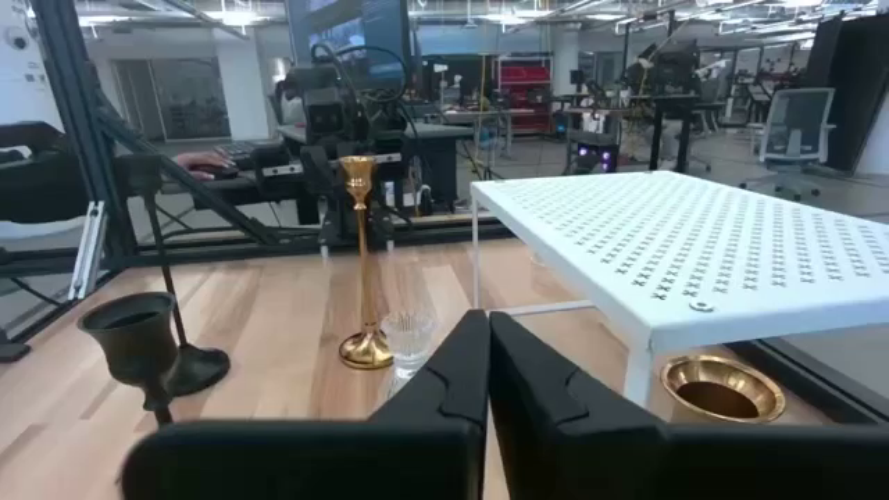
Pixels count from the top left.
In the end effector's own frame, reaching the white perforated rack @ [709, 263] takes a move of 0.129 m right, 0.033 m down and 0.126 m forward.
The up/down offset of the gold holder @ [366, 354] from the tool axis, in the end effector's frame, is 0.186 m down.
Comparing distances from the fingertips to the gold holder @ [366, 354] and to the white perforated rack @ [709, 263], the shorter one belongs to the white perforated rack.
